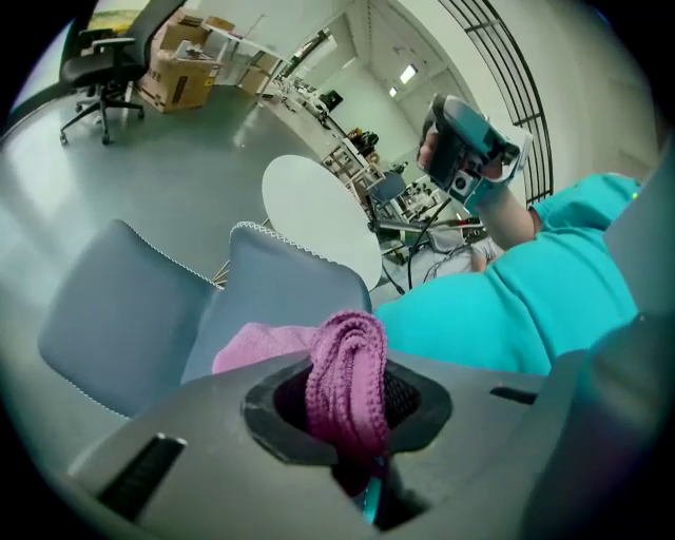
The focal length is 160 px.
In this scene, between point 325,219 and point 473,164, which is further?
point 325,219

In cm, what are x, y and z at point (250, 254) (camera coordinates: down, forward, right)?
(-2.1, 22.2, -13.7)

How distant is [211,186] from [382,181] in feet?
6.529

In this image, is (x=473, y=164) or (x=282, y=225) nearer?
(x=473, y=164)

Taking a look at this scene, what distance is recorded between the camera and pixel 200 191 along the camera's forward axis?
2.530 ft

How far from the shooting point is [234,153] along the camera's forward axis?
1.066 m

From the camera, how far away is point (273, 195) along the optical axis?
0.332 m

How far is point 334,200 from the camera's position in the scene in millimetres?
549

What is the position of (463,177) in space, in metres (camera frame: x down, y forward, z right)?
(-0.122, 0.165, 0.164)

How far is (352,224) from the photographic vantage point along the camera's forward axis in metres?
0.579

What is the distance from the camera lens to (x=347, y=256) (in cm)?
47.1

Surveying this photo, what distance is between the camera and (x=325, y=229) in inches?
17.37

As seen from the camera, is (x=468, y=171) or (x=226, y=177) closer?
(x=468, y=171)

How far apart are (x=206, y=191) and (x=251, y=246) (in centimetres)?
106.0

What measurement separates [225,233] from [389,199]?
2.098m

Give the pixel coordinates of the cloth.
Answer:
[346, 365]

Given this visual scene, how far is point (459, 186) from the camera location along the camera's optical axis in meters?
0.175

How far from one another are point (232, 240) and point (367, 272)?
395mm
